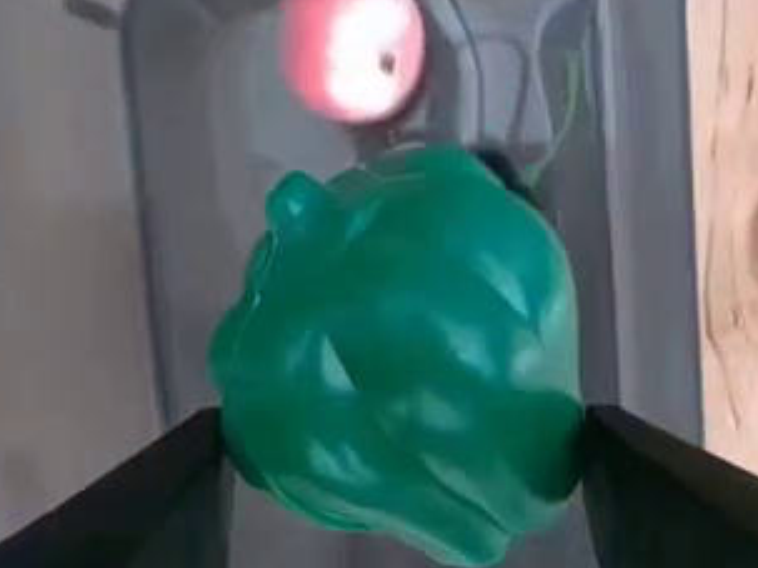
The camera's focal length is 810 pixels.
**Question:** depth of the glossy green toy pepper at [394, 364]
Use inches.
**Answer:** Looks like 3.5in.

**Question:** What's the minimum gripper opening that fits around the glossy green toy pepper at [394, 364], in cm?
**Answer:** Roughly 4.4cm.

